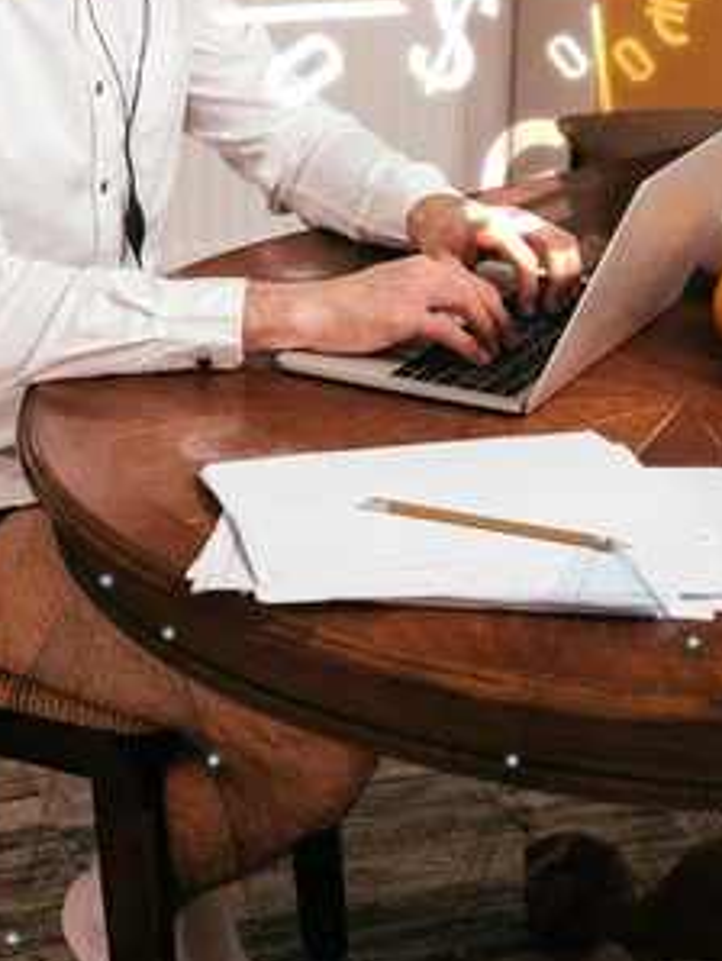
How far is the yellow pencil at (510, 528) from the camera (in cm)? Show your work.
Edge pixels: (365, 503), (624, 547)
Physical size across the line of sight ≈ 14.0 cm
Size in pixels = √((624 - 365)² + (547 - 503)²) = 263 px
Focal length ≈ 2450 px
Depth = focal length × physical size / size in pixels = 2450 × 14.0 / 263 = 130.4 cm
